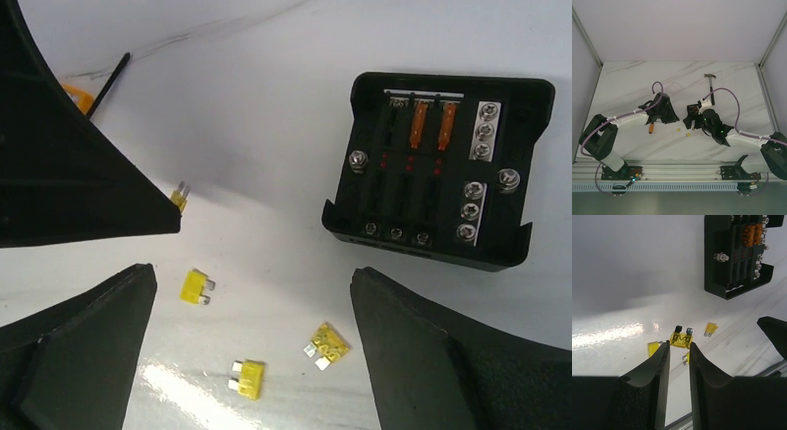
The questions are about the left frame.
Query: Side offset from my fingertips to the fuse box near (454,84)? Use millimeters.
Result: right 99 millimeters
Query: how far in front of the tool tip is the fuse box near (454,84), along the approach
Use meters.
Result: 0.089 meters
